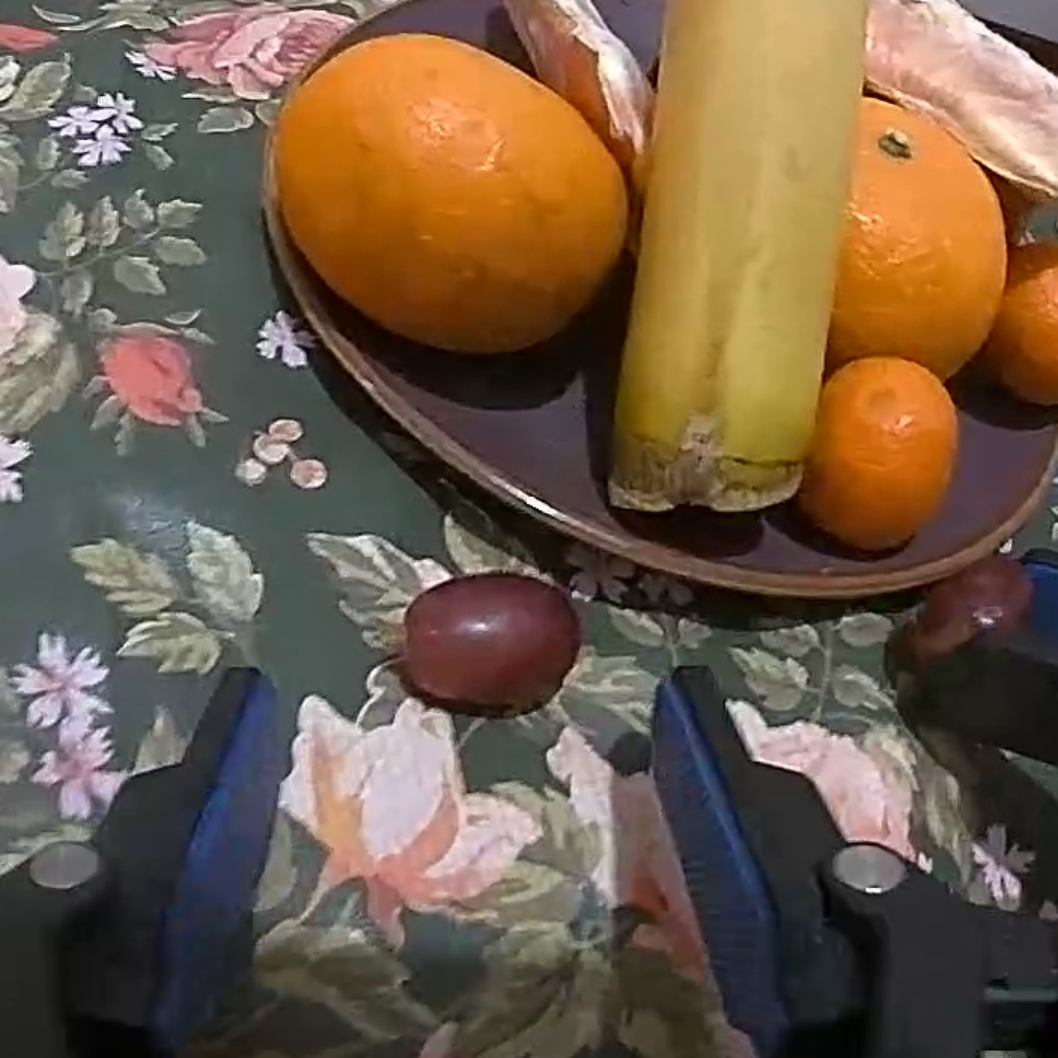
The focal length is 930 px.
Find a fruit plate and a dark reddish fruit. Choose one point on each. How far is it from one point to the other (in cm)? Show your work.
Fruit plate: pixel (524, 426), depth ≈ 16.8 cm
Dark reddish fruit: pixel (489, 643), depth ≈ 13.0 cm
Offset in the image plane ≈ 3.3 cm
Depth offset = 16.8 - 13.0 = 3.8 cm
Distance = √(offset in the image plane² + depth offset²) = √(3.3² + 3.8²) = 5.0 cm
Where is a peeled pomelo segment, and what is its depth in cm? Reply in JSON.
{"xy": [933, 51], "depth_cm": 17.7}
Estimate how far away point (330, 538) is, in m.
0.15
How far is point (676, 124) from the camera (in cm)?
13.4
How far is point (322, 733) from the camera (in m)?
0.13
